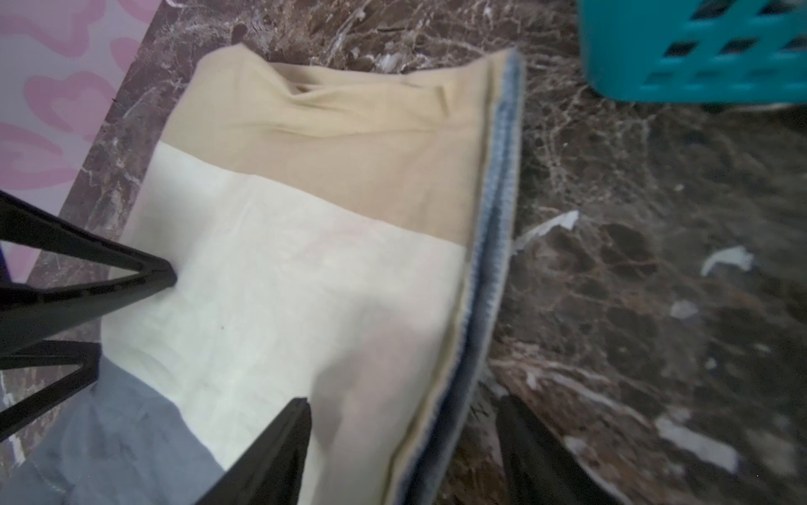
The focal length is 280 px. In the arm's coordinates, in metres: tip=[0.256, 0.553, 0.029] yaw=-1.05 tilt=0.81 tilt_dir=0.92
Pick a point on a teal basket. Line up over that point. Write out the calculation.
Teal basket: pixel (713, 51)
Spot straight below the gripper: (418, 404)
Gap right in the picture ≈ 0.090 m
Gap up in the picture ≈ 0.087 m
Picture right, in the arm's axes = (cos(yaw), sin(yaw)) = (cos(-1.05), sin(-1.05)) = (0.498, -0.867)
Picture up, in the arm's axes = (-sin(yaw), cos(yaw)) = (0.867, 0.498)
Move = gap right × picture right + gap up × picture up = 0.090 × (0.498, -0.867) + 0.087 × (0.867, 0.498) = (0.120, -0.035) m
Goal = tip + move = (0.256, 0.553) + (0.120, -0.035) = (0.376, 0.518) m
Length of the move = √(0.120² + (-0.035)²) = 0.125 m
Lined up already (within 0.02 m)? 0.125 ≥ 0.02, so no
